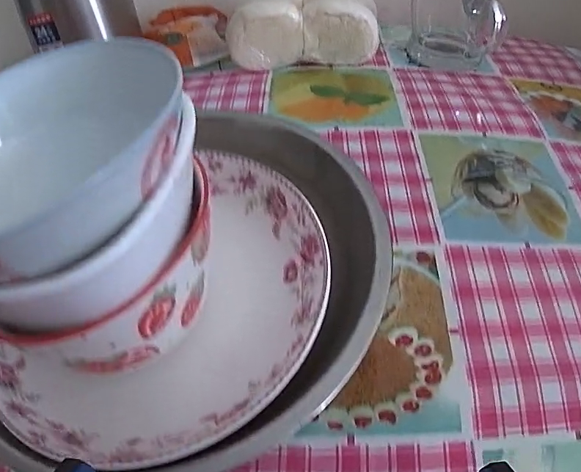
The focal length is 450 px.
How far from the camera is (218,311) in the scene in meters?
0.22

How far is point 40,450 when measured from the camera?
0.14 meters

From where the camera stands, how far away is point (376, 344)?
231mm

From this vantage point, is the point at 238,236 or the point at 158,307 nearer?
the point at 158,307

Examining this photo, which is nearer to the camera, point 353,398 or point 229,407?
point 229,407

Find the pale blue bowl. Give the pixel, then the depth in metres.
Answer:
(31, 166), 0.155 metres

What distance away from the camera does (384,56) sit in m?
0.46

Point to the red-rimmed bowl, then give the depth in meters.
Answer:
(163, 320), 0.163 meters

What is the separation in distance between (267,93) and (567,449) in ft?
1.22

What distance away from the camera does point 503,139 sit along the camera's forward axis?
1.139 ft

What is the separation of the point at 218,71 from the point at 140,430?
392 millimetres

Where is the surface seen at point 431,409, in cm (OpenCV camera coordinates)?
(7.1, 8.3, 20.3)

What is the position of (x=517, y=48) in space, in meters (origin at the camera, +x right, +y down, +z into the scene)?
(0.280, -0.251, 0.484)

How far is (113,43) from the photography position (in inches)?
6.36

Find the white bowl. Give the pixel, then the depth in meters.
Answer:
[97,269], 0.117 meters

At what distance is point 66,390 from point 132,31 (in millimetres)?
431

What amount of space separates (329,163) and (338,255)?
0.06 m

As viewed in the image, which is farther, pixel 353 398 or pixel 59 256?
pixel 353 398

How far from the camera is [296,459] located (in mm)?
192

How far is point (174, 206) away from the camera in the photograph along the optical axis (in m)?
0.14
